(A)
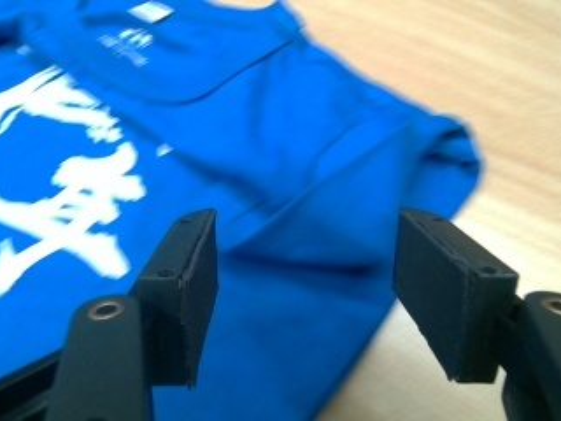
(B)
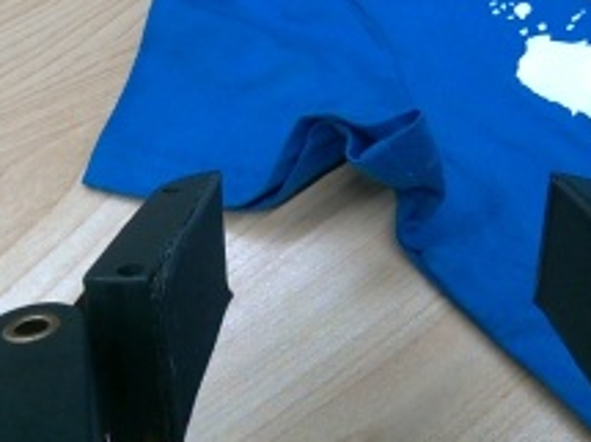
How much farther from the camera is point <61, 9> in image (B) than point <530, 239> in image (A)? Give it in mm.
93 millimetres

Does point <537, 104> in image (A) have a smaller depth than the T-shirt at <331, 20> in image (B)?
Yes

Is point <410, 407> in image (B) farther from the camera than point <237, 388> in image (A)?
Yes

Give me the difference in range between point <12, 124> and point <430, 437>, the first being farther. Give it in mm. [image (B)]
Approx. 63 millimetres

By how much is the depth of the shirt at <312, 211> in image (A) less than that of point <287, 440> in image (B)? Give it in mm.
26 millimetres

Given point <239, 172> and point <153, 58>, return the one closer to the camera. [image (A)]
Point <239, 172>

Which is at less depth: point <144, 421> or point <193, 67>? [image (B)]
Point <144, 421>

